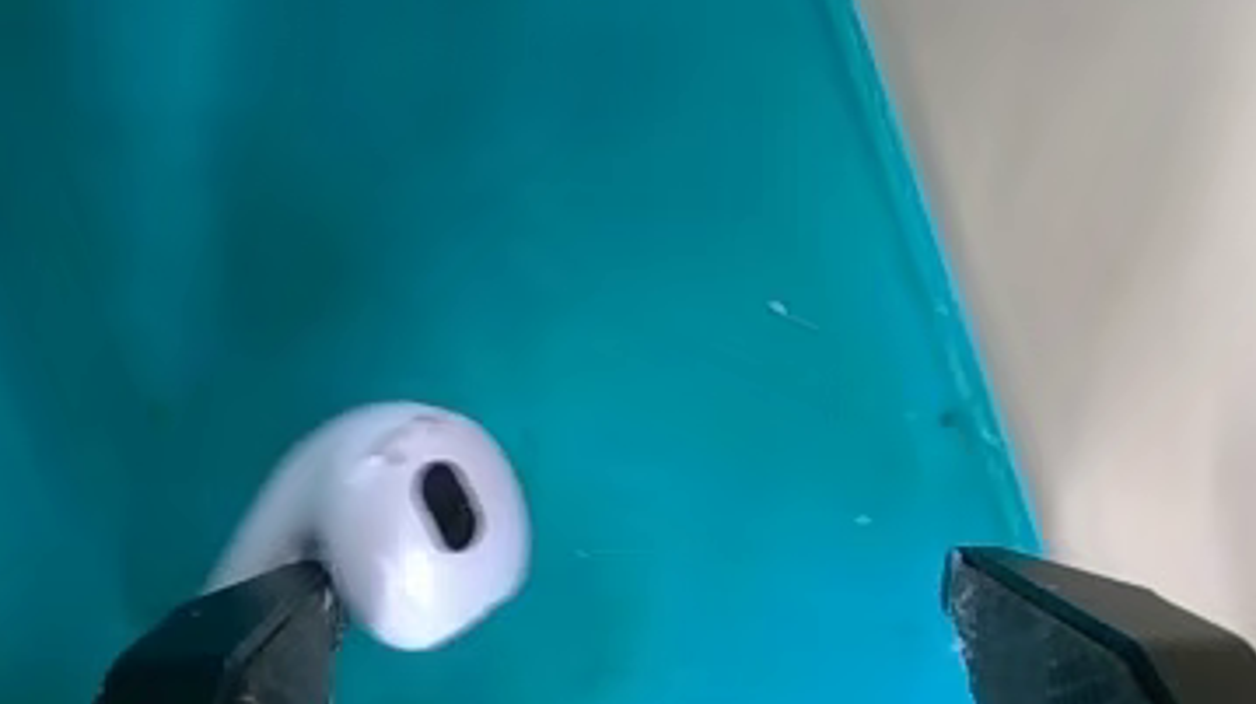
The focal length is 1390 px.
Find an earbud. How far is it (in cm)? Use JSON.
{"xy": [404, 499], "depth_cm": 10.5}
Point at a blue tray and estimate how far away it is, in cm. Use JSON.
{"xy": [148, 54], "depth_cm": 13.7}
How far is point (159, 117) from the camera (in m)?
0.14
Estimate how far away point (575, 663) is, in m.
0.14
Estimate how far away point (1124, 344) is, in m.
0.14
